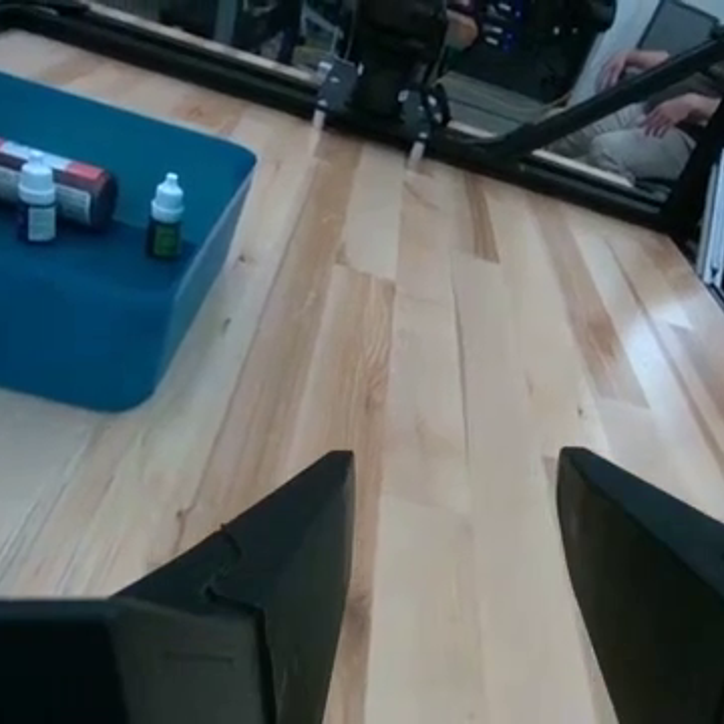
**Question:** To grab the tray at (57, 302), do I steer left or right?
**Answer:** left

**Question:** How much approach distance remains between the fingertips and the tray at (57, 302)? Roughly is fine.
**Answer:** 140 mm

